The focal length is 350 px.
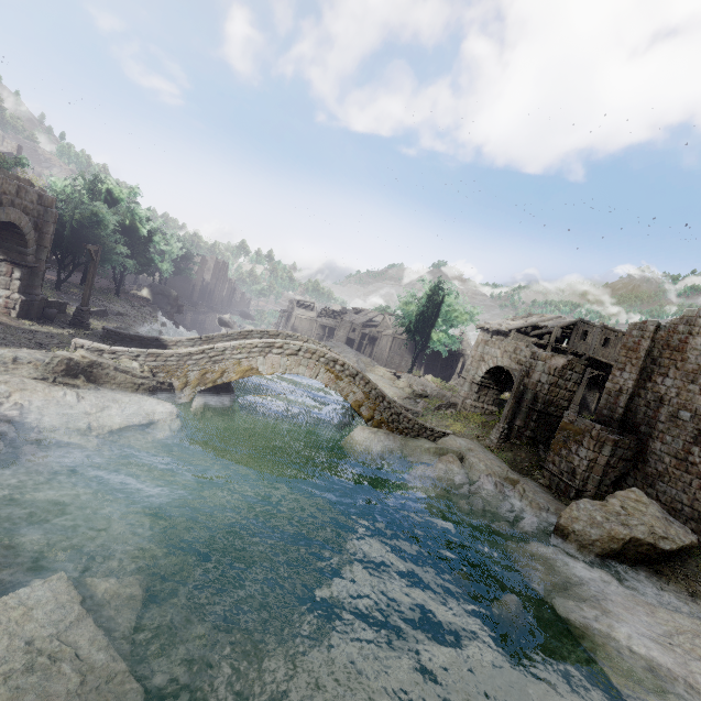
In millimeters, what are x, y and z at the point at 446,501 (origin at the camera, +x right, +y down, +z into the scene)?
(4170, 6575, 15285)

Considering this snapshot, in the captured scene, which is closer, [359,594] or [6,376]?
[359,594]

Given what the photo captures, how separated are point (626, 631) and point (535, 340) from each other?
29516 mm

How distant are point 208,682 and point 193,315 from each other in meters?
66.8

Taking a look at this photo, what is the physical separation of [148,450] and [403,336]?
4467cm

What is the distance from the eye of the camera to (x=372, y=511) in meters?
13.7

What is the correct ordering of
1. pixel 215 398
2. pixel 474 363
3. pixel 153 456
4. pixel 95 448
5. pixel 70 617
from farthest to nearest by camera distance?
1. pixel 474 363
2. pixel 215 398
3. pixel 153 456
4. pixel 95 448
5. pixel 70 617

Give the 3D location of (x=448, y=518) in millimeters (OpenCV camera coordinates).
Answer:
(3954, 6805, 14168)

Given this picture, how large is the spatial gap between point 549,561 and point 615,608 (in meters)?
2.17

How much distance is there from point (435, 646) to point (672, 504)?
13.4m

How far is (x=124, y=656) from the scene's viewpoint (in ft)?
19.9

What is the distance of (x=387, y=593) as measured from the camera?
31.9 ft

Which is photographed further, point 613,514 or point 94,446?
point 613,514

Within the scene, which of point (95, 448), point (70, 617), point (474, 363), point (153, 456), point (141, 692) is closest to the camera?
point (141, 692)

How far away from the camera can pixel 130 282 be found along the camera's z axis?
235 feet

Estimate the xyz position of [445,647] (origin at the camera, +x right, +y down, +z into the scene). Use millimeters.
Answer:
(2276, 7143, 8428)

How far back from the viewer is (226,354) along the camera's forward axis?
55.9 ft

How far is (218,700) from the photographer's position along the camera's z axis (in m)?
6.18

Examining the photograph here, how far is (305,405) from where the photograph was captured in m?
25.3

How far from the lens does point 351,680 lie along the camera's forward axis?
23.5 feet

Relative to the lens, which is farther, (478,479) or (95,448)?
(478,479)

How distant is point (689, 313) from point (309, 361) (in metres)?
18.0

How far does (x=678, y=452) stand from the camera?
15302 mm
